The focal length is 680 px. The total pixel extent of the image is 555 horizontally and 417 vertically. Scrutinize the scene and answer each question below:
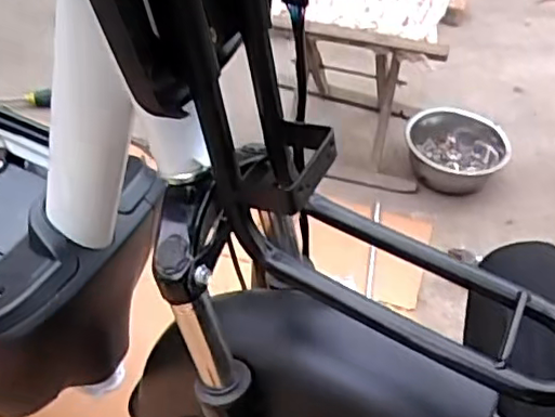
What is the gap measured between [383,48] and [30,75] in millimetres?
649

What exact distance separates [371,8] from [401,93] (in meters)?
0.250

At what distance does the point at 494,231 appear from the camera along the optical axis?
1.114m

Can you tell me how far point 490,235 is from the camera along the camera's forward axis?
1106 mm

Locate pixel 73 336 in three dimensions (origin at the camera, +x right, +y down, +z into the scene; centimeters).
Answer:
(-18.0, 11.3, 59.6)

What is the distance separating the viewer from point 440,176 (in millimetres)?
1139

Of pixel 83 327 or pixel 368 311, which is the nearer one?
pixel 368 311

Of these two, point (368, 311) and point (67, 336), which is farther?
point (67, 336)

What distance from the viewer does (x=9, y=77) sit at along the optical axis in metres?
1.234

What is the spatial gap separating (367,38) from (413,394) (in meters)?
0.674

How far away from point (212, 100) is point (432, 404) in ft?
0.879

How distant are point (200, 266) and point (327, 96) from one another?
3.128 feet

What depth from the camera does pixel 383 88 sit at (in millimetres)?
1127

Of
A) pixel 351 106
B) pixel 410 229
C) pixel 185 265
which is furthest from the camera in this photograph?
pixel 351 106

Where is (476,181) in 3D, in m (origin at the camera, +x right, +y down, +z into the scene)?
(0.337, -0.046, 1.145)

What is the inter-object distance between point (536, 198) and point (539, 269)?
502mm

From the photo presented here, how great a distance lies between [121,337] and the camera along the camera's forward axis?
0.662 metres

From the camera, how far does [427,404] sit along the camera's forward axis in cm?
47.8

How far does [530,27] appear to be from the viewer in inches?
65.30

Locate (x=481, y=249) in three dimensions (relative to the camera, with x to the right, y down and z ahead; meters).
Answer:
(0.325, 0.065, 1.073)

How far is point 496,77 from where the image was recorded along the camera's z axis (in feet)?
4.793

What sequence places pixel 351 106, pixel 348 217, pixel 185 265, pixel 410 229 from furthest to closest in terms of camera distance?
pixel 351 106, pixel 410 229, pixel 348 217, pixel 185 265

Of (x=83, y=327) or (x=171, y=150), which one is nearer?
(x=171, y=150)
